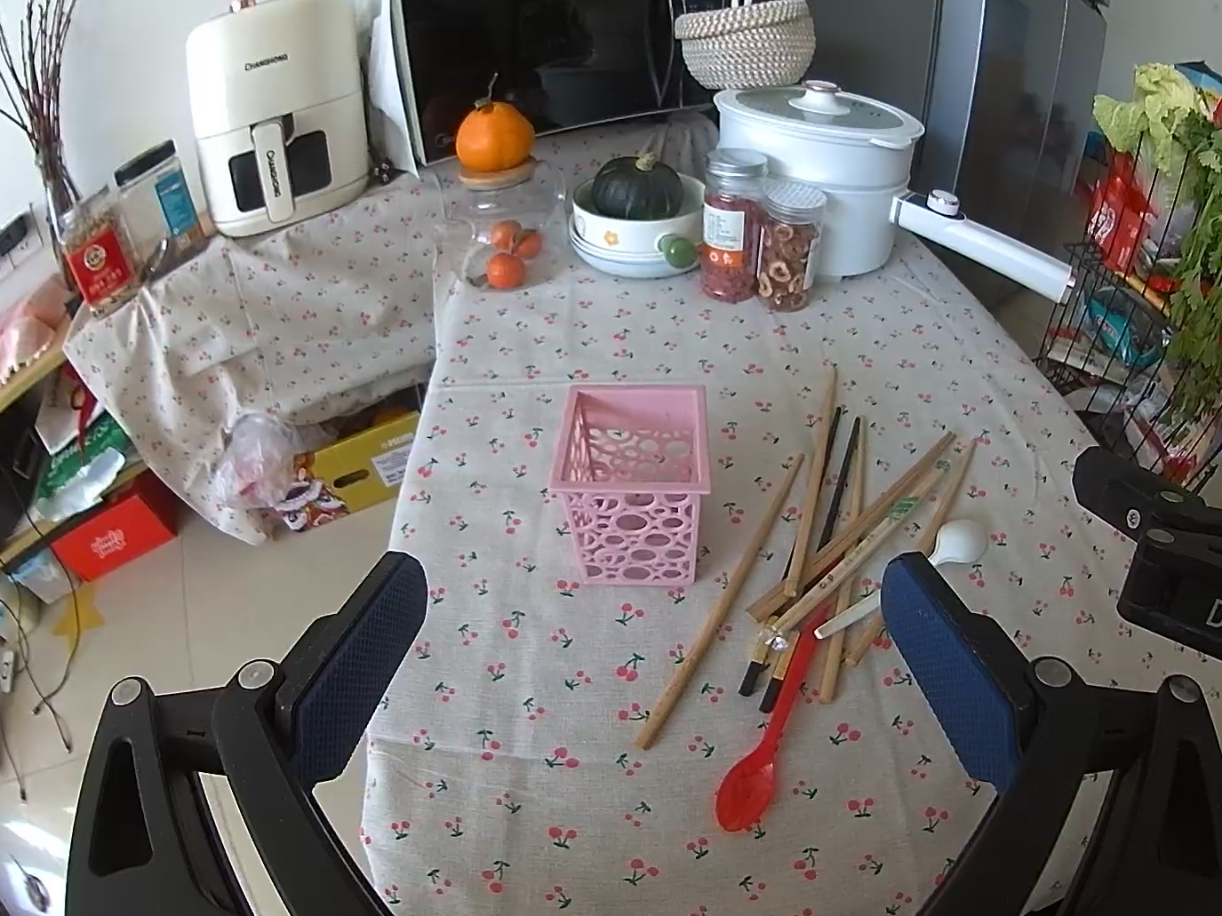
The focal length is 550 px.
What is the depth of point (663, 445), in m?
0.328
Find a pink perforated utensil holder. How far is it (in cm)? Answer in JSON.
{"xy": [651, 516], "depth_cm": 27.2}
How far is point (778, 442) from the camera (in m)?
0.408
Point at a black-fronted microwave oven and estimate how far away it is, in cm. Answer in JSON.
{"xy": [572, 23], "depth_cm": 54.9}
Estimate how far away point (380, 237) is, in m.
0.608
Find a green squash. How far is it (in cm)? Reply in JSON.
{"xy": [641, 187], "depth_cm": 53.6}
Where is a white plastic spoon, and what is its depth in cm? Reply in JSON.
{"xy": [962, 540], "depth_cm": 31.5}
